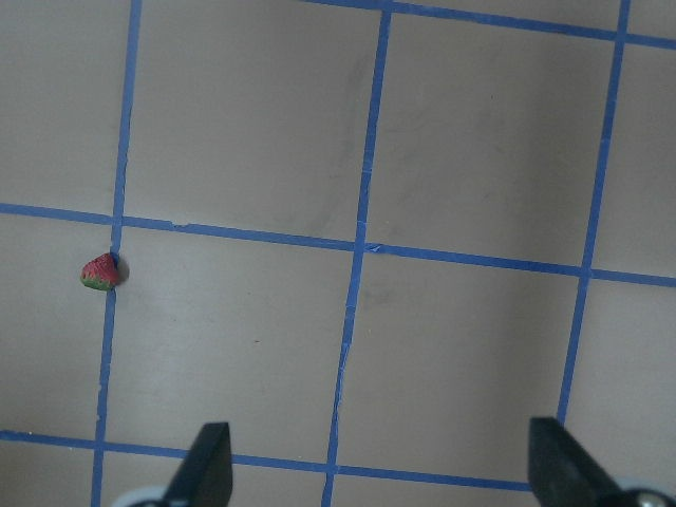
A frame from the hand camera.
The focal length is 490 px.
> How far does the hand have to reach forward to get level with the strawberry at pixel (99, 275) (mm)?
roughly 305 millimetres
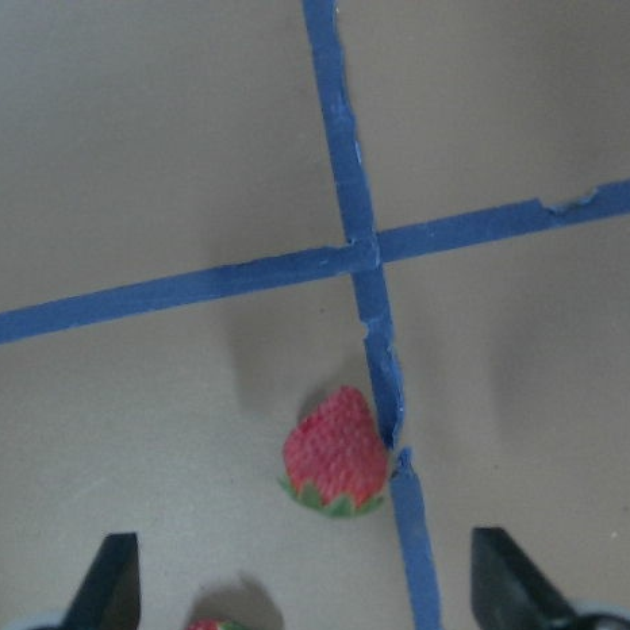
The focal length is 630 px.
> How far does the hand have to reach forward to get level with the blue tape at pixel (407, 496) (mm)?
roughly 42 millimetres
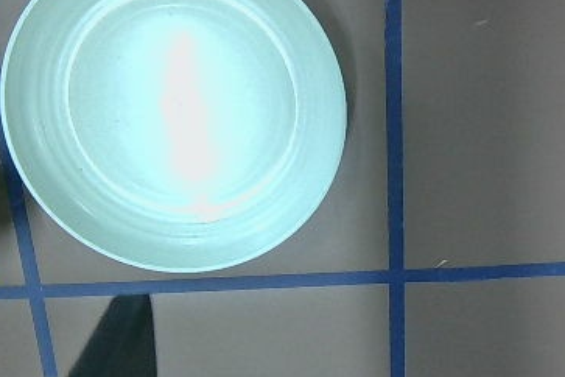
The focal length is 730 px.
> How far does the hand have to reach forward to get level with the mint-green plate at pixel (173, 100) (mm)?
roughly 272 millimetres
